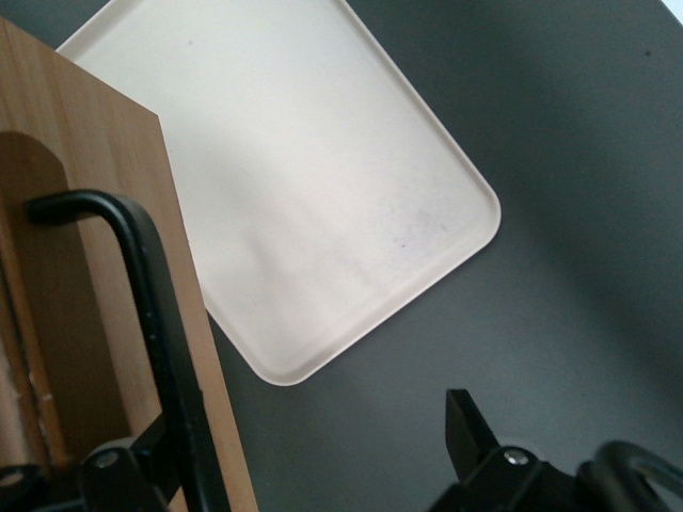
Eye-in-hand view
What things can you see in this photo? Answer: A tray, a wooden object, a black handle, gripper parts
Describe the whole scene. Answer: A shallow tray with rounded corners lies on a flat surface, seen from above. On the left, a wooden object with a slot cut in it and a curved black handle partly blocks the view. Dark gripper parts show along the bottom edge.
How far does the spot at pixel (451, 47) lie from the point of view of this shot? Answer: Approx. 36 centimetres
What's the camera's distance to the spot at pixel (208, 440)? Answer: Approx. 12 centimetres
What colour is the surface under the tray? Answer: The surface is dark grey.
Compared with the handle bar located at (149, 299), is the spot at pixel (401, 428) closer to the camera? Answer: No
